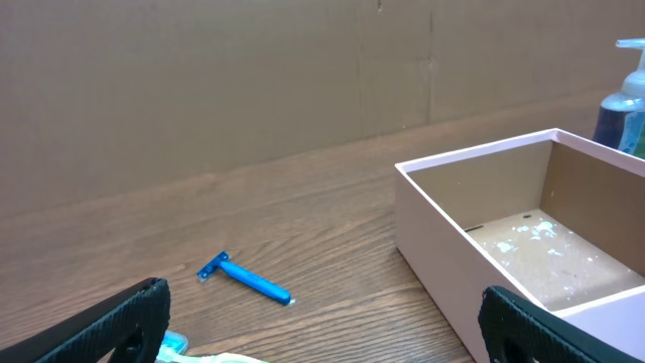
Query: Could you check if point (227, 278) is closer to the camera than 600 millimetres? Reply YES or NO.
Result: YES
Query: Would point (191, 296) be more than 200 millimetres from the camera in this shot? Reply YES or NO.
Result: YES
Query: I'm wondering how far point (509, 228) is from point (397, 252). Answer in mm.
Result: 131
